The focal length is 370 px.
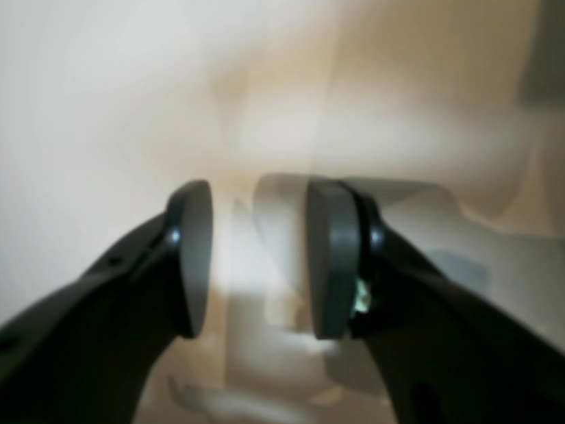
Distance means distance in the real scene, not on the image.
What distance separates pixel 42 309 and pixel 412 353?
0.239ft

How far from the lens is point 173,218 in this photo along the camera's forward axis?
93mm

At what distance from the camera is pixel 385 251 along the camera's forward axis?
0.289 ft

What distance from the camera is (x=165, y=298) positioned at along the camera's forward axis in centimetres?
9.3

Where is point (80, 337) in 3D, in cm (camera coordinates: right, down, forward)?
(-3.5, 2.2, 6.3)

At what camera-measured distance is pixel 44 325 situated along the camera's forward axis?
0.060 metres

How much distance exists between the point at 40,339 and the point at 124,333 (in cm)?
2.1

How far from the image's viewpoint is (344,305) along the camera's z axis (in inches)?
3.61

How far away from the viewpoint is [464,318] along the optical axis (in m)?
0.064

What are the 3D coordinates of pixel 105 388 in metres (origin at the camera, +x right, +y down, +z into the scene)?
(-0.035, 0.035, 0.071)

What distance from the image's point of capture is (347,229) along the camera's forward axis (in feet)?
0.283

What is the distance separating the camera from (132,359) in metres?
0.080

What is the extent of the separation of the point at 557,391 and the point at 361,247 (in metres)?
0.046

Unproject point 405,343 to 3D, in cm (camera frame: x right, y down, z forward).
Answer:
(2.7, 2.9, 8.1)

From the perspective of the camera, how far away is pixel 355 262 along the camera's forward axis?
3.42 inches
